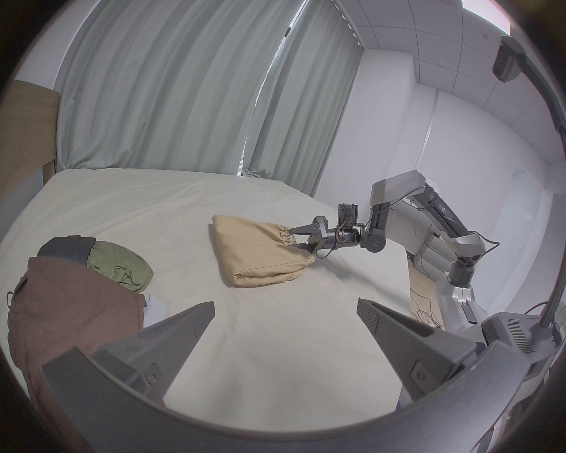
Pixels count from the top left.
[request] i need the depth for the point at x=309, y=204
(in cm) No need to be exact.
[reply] About 114 centimeters.
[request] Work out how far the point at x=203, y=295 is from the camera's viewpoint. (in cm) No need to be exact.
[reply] About 25 centimeters.
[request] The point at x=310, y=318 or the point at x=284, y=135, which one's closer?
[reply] The point at x=310, y=318.
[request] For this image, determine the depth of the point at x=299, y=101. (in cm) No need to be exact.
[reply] About 135 centimeters.
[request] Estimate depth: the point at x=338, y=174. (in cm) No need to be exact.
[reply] About 211 centimeters.
